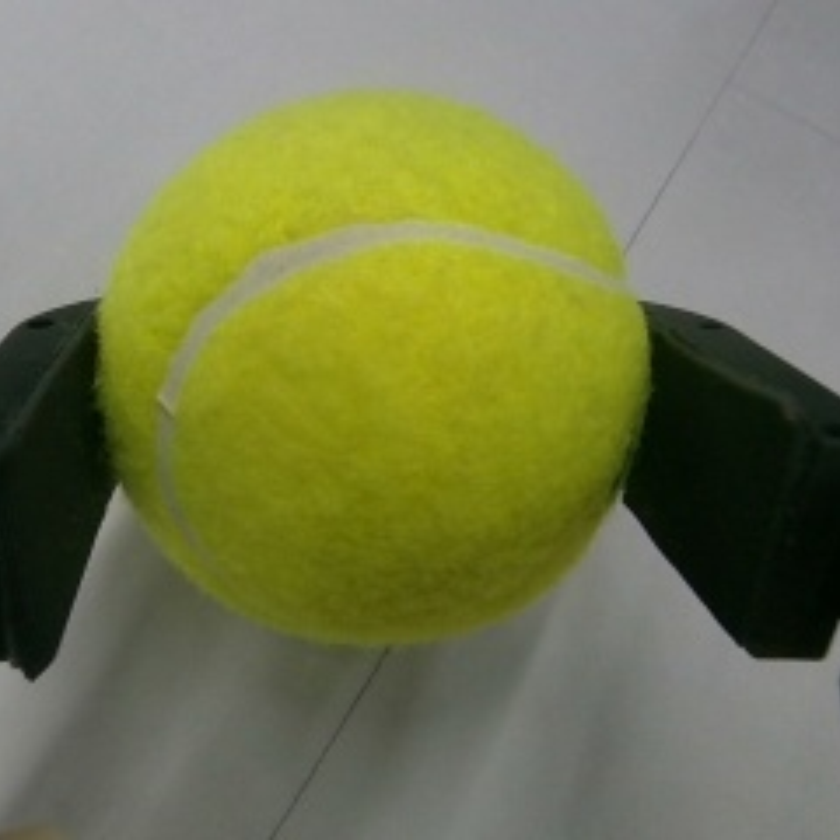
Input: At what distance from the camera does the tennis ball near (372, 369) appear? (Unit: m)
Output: It's 0.075m away.
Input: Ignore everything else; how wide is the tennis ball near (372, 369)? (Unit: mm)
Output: I'd put it at 63mm.
